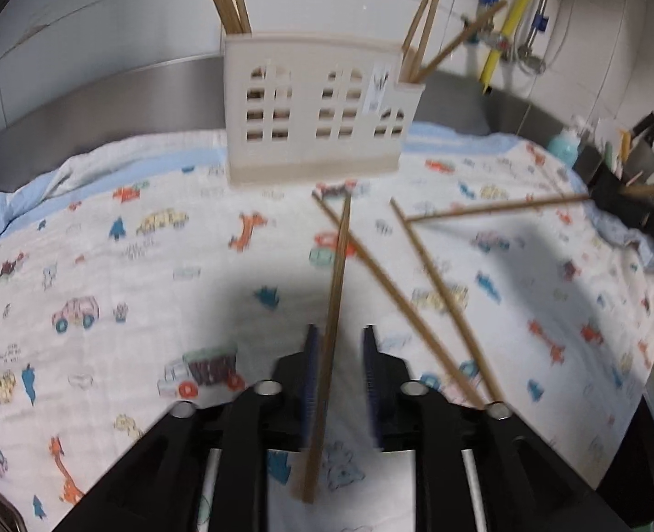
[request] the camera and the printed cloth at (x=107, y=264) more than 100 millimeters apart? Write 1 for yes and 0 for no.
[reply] 1
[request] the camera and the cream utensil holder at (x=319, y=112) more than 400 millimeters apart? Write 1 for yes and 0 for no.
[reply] 0
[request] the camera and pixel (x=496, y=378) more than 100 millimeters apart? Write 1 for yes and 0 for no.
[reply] 1
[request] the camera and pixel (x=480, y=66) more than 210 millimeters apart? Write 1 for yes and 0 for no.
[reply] 1
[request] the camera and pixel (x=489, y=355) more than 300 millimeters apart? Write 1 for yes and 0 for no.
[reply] 0
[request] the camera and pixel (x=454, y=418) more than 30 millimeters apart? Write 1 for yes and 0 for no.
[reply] 1
